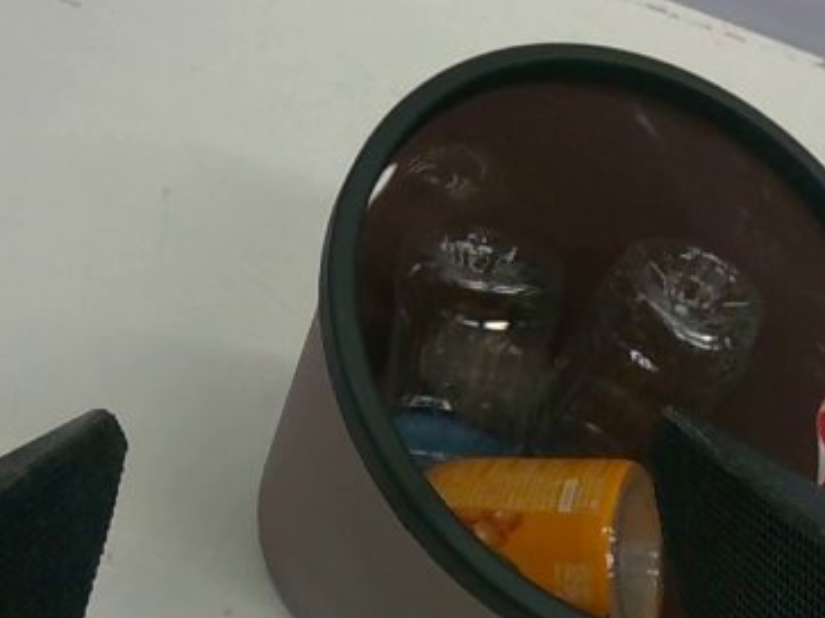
- Relative to the hand, does the orange bottle at pixel [557, 523] fall on the left or right?
- Right.
- What's the forward offset of the orange bottle at pixel [557, 523] from the fingertips along the tool axis (cm)?
- About 5.7 cm.
